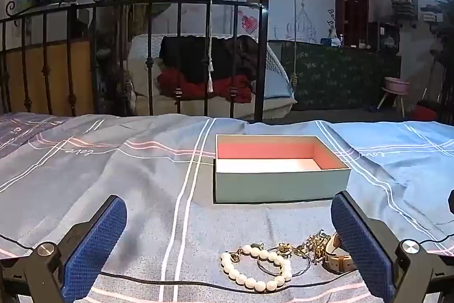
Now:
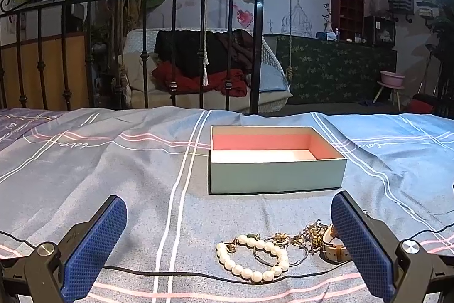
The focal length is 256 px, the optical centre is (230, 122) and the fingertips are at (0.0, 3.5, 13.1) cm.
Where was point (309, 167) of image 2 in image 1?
[313, 177]
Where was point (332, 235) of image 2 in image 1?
[335, 245]
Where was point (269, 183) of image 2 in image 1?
[273, 193]
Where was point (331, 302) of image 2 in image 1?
out of view
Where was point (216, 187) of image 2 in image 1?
[221, 197]
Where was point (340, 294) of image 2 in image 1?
out of view
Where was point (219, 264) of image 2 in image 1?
[223, 274]
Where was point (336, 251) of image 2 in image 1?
[338, 262]
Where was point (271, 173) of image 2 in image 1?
[276, 182]
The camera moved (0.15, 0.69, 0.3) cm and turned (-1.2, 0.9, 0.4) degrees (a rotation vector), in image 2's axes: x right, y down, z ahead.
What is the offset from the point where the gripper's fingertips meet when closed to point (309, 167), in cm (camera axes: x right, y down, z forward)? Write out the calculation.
In image 1: (313, 177)
Lens distortion: small
Corrected for the turn = (313, 177) rotated by (1.2, -0.9, -0.4) degrees = (309, 171)
Disparity in y = 171 - 167 = 4 px, too small to triangulate
Depth by eye ≈ 33.9 cm
Right of the camera ≈ 11.0 cm
Down from the camera ≈ 6.3 cm
Offset = (right, down, depth) - fingertips = (11.0, 6.3, 33.9) - (0.0, 3.5, 13.1) = (11.0, 2.8, 20.8) cm
Between the fingers? no
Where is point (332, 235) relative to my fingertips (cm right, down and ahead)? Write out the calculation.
In image 1: (335, 245)
Lens distortion: too large to triangulate
Depth by eye ≈ 23.4 cm
Right of the camera ≈ 10.7 cm
Down from the camera ≈ 11.9 cm
Offset = (right, down, depth) - fingertips = (10.7, 11.9, 23.4) - (0.0, 3.5, 13.1) = (10.7, 8.4, 10.3) cm
Between the fingers? no
